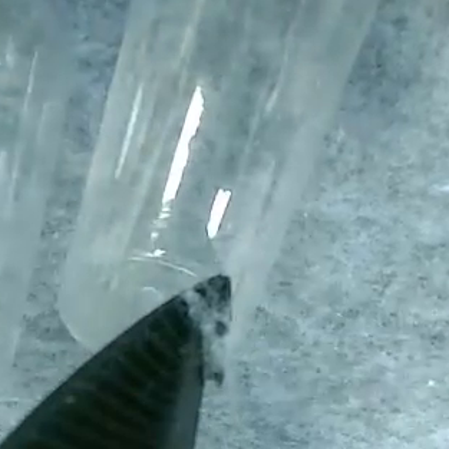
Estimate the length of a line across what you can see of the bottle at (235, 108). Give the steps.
True size ≈ 4.9 cm
Edge pixels: (118, 64), (320, 141)
Size in the image = √((320 − 118)² + (141 − 64)²) = 216 px
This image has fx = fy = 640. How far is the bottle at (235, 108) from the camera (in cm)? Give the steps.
Distance = focal length × true size / size in the image = 640 × 4.9 / 216 = 14.5 cm
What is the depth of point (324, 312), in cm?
16.8
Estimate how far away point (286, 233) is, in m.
0.159
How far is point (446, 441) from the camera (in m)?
0.184
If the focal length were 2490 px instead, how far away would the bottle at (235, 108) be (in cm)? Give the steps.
Distance = focal length × true size / size in the image = 2490 × 4.9 / 216 = 56.5 cm
